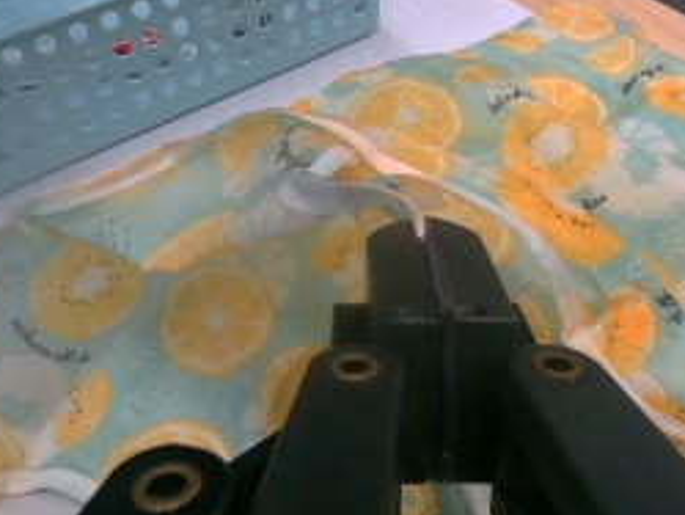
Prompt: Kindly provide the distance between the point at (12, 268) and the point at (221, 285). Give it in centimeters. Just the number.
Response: 9.0

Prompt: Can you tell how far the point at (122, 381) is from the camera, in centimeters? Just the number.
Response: 23.6

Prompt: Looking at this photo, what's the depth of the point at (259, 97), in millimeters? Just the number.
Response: 338

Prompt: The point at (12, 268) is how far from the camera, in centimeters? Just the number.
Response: 25.0

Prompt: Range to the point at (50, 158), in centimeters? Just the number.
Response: 30.6

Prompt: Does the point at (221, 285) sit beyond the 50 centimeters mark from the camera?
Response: nope

